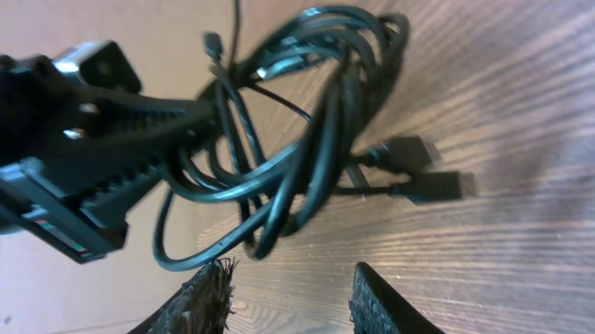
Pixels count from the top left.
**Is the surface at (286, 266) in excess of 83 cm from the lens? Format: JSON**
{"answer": false}

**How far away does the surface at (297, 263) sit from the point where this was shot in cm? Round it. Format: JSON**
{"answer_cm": 37}

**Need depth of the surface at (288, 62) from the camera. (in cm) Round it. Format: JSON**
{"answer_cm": 18}

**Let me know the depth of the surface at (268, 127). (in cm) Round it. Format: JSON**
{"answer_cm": 47}

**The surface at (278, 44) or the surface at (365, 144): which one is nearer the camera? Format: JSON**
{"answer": "surface at (278, 44)"}

